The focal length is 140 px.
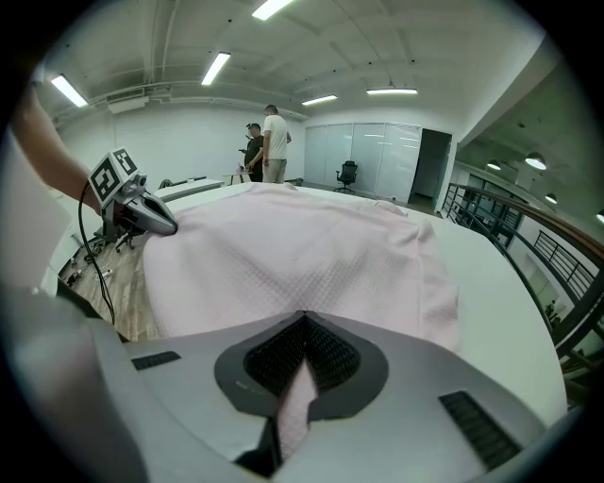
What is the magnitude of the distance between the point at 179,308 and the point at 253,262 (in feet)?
0.33

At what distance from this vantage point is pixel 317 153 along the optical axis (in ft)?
17.57

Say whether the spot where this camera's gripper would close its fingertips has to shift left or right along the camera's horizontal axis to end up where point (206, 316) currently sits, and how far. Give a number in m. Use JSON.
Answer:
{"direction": "left", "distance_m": 0.088}

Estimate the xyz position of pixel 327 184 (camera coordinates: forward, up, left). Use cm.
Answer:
(560.1, 246.5, -98.1)

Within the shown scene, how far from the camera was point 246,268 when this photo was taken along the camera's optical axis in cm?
16.7

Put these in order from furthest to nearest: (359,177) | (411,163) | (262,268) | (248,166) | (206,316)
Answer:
(359,177)
(411,163)
(248,166)
(262,268)
(206,316)

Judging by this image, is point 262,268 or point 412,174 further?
point 412,174

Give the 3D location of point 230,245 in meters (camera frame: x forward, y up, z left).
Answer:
(0.197, -0.003, 0.109)

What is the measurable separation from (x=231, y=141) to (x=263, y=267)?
519.8 centimetres

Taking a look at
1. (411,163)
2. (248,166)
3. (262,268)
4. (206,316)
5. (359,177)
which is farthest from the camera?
(359,177)

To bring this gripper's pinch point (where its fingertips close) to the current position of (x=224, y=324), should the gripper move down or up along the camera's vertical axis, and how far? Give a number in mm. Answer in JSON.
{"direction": "down", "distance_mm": 26}

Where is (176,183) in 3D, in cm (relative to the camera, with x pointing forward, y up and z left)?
(131.8, 73.9, 155.3)

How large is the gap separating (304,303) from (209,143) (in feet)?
16.64

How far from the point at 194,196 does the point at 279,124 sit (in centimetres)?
209.7

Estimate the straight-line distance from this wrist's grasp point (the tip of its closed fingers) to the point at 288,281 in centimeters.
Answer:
4.9

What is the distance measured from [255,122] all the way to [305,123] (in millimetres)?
2394

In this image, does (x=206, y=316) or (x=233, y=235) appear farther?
(x=233, y=235)

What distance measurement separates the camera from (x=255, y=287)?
0.15m

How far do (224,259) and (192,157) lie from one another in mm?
4827

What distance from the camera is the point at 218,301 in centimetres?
13.0

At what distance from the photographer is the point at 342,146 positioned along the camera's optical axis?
463.0 centimetres

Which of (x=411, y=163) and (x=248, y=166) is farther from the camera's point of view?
(x=411, y=163)

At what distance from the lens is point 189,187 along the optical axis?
0.94 meters

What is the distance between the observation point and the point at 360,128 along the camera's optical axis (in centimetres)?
393.3

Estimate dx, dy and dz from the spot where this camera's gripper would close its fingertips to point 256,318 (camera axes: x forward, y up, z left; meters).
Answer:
(0.024, -0.022, 0.041)

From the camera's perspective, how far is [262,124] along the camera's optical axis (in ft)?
13.20

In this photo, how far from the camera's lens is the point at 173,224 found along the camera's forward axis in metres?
0.22
